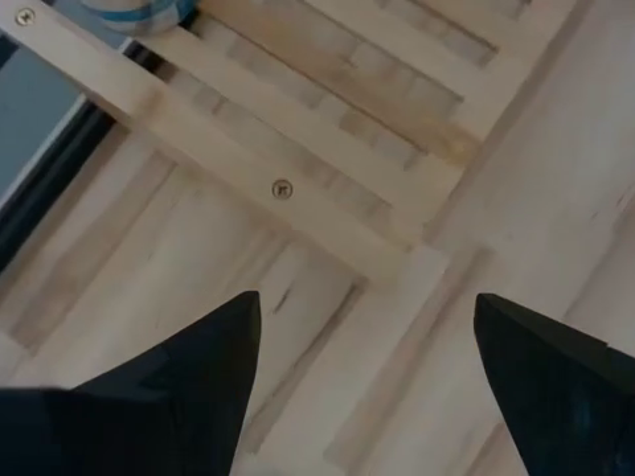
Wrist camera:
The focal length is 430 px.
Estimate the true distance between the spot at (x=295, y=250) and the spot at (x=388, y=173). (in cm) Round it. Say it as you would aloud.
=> eighteen centimetres
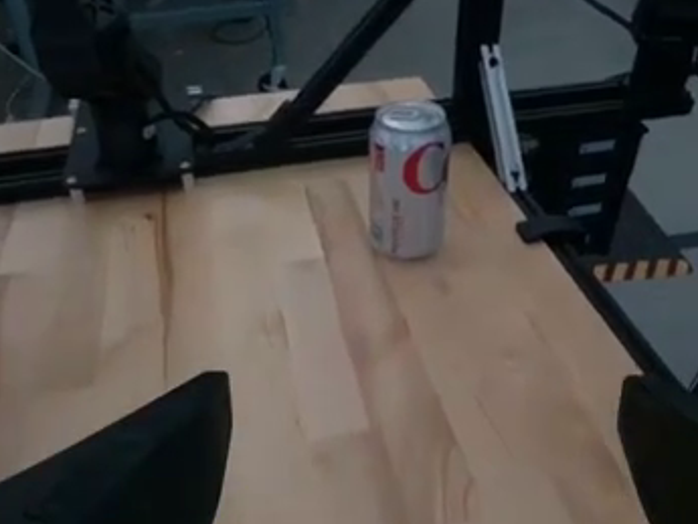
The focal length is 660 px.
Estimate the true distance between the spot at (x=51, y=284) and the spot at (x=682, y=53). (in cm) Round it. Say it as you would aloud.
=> sixty-nine centimetres
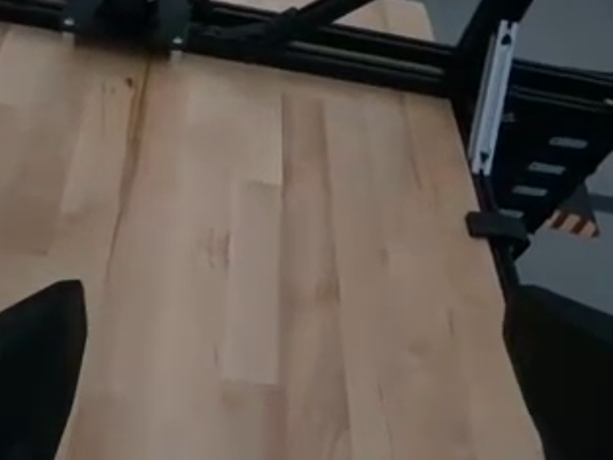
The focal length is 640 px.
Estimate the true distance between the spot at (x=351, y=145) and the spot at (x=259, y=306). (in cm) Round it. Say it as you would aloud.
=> twenty-two centimetres
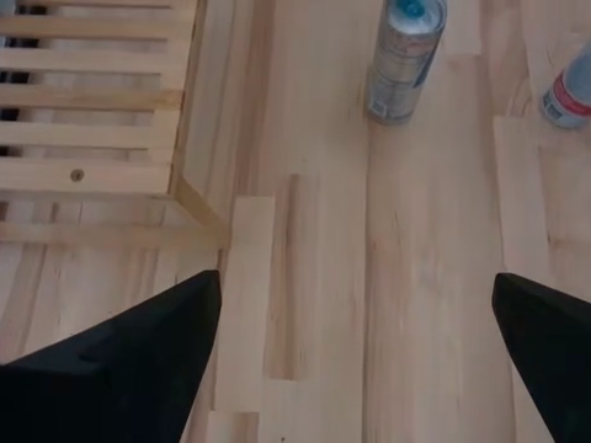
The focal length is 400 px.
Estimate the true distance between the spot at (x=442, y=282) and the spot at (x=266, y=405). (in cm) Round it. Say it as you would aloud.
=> twenty centimetres
